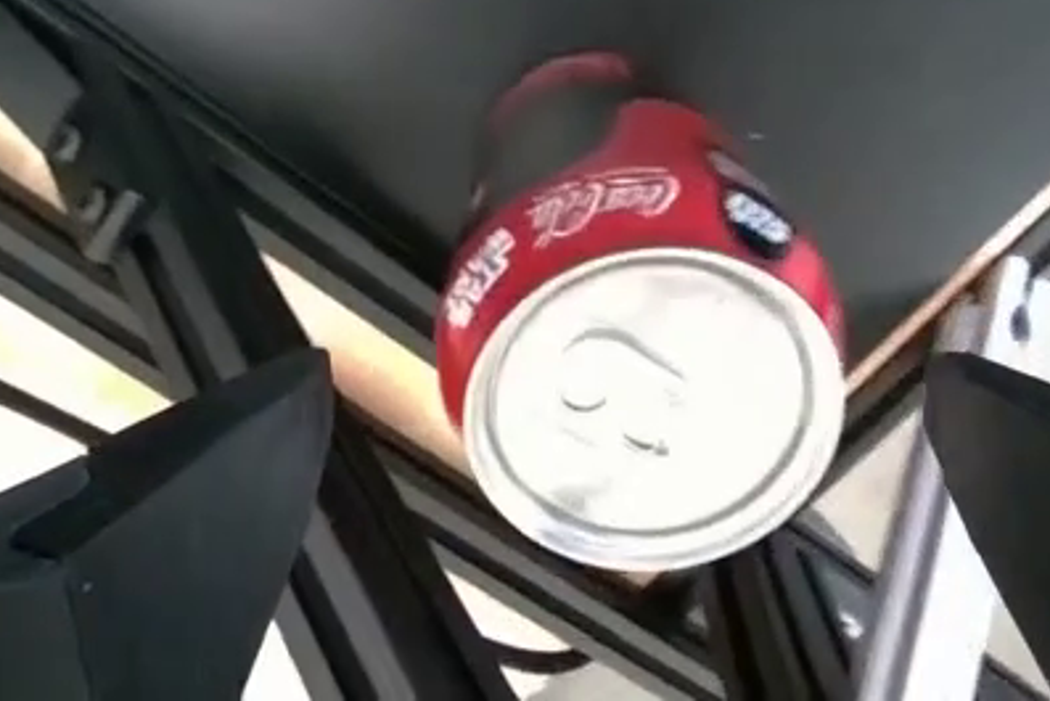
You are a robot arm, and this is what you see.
[request] Distance of the red soda can from the lens? (Unit: cm) Answer in JSON.
[reply] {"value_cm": 14.1}
[request] how wide would u say the red soda can is
(Unit: cm) Answer in JSON.
[reply] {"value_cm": 6.8}
